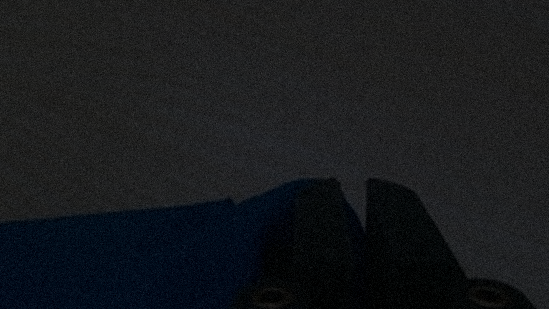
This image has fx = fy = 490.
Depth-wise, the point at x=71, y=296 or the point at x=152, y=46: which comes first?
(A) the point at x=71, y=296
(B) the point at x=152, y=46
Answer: A
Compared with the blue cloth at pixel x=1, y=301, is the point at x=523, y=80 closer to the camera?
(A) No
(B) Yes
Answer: A
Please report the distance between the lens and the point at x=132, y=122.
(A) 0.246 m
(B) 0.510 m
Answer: A
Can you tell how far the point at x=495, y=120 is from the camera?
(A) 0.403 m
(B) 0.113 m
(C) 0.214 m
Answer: C
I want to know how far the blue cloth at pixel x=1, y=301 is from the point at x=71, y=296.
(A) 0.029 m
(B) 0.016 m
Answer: A
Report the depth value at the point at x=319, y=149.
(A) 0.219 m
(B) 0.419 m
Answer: A
